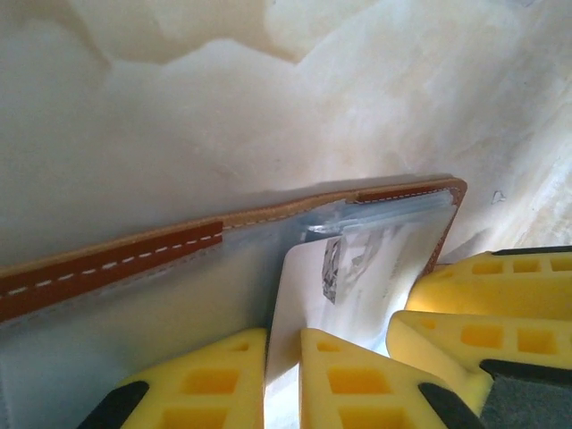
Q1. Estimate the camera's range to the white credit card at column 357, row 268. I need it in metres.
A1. 0.102 m

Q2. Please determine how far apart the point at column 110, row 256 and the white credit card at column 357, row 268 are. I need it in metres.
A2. 0.067 m

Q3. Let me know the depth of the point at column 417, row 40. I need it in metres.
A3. 0.085 m

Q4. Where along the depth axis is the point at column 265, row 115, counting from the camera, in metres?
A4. 0.070 m

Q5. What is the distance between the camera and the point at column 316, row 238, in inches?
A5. 3.5 in

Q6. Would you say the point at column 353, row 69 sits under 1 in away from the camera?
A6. no

